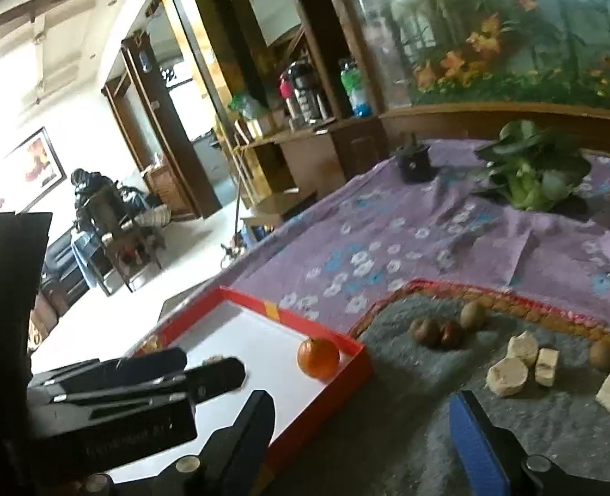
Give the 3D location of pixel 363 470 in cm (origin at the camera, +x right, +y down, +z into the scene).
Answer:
(3.4, 14.2, 18.0)

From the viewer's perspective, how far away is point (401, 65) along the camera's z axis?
4.345ft

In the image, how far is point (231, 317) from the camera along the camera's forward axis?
1.317 feet

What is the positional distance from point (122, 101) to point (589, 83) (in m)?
5.156

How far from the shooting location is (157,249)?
359.3cm

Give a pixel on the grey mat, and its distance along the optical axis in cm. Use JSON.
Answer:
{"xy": [409, 470], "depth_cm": 16.9}

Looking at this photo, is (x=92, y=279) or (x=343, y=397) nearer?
(x=343, y=397)

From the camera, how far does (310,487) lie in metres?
0.181

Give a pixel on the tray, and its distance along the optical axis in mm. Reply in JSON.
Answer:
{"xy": [354, 347], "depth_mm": 248}

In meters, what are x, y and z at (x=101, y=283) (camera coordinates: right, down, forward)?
(-2.212, 0.268, 3.143)

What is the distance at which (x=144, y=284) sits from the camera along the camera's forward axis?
2.926 m

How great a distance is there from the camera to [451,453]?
0.543 ft

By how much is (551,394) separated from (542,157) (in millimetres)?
288

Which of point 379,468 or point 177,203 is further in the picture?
point 177,203

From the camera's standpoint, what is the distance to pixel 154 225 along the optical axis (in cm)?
319.3

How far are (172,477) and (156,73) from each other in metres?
4.094

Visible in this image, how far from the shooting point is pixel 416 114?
1.350 m

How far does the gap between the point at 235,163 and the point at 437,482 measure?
235.2 cm

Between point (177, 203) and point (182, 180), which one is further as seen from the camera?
point (177, 203)
